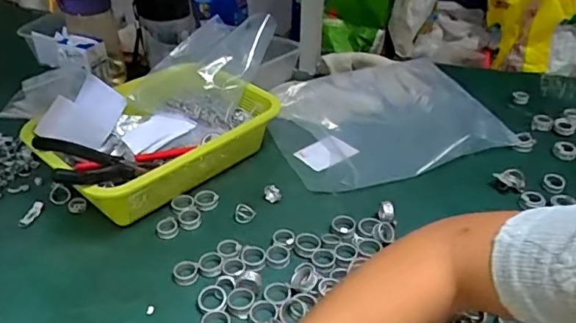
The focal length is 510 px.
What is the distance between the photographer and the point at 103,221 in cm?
56.7

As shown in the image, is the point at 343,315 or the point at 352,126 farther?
the point at 352,126

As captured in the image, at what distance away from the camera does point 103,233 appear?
0.55 meters

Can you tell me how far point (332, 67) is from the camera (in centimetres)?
83.5

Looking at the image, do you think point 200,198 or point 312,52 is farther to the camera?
point 312,52

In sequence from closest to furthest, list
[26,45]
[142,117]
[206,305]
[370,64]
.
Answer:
[206,305], [142,117], [370,64], [26,45]

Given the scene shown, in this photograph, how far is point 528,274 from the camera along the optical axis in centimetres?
30.5

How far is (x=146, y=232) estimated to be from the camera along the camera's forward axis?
1.815 feet

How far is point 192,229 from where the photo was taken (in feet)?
1.86

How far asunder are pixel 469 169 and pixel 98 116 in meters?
0.47

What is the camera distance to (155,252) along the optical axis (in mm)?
529

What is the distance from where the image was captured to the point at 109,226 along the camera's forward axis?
561mm

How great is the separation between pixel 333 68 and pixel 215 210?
1.174 feet

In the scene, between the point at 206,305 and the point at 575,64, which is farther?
the point at 575,64

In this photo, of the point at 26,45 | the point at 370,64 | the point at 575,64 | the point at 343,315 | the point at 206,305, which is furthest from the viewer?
the point at 575,64

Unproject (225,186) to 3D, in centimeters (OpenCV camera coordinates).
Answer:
(-7.5, 3.0, 61.6)

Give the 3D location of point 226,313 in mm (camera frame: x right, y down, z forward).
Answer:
(-56, 138, 466)

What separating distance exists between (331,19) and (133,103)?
132.7 cm

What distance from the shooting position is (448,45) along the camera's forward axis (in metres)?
1.69

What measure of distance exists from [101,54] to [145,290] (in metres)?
0.37

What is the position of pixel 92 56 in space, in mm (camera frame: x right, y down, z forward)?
(-267, -143, 702)

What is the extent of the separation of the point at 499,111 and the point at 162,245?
521mm

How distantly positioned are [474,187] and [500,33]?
1178 mm
